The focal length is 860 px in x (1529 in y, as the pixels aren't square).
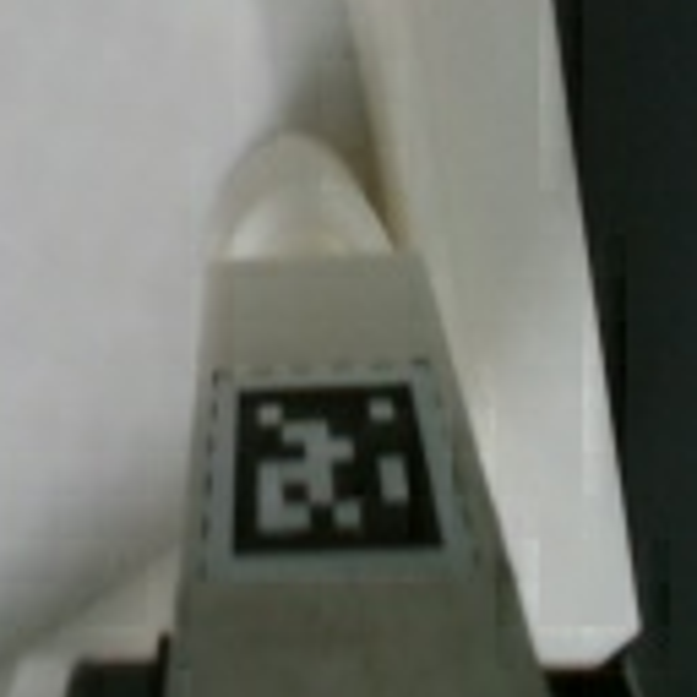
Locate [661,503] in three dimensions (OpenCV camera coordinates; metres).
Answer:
(0.065, 0.018, 0.187)

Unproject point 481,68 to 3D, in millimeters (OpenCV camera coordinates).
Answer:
(21, -25, 136)

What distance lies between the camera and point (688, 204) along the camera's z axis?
0.178 metres

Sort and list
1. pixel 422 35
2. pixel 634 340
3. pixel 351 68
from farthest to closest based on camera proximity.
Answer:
pixel 634 340 → pixel 351 68 → pixel 422 35

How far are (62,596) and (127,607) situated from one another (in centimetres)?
1.3

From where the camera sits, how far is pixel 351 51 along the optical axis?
0.158m

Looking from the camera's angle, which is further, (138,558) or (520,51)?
(138,558)

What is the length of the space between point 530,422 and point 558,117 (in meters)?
0.029

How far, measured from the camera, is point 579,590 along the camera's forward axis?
0.154 meters

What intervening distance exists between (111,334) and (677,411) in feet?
0.379

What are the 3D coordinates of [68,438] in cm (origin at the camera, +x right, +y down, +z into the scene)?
(-5.2, 1.0, 15.8)

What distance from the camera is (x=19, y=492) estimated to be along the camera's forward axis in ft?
0.518

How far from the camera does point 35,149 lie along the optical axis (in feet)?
0.489

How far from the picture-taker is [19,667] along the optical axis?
16.0 cm

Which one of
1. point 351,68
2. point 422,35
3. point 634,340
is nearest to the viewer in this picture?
point 422,35

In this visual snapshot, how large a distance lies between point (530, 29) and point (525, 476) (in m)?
0.042

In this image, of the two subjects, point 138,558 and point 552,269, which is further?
point 138,558

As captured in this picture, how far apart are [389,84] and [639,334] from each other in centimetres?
7.3

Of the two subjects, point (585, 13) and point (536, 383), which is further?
point (585, 13)

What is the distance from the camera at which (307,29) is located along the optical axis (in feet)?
0.510

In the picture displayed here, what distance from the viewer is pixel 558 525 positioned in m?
0.151

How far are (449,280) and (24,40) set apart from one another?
77mm

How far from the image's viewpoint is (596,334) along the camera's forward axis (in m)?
0.147
